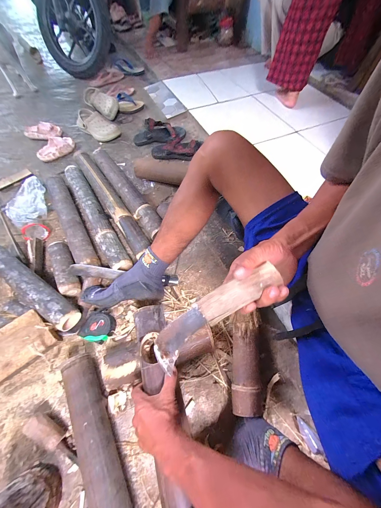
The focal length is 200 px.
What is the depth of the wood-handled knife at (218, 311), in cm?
29.0
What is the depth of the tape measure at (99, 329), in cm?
56.2
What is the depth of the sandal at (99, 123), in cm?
102.8
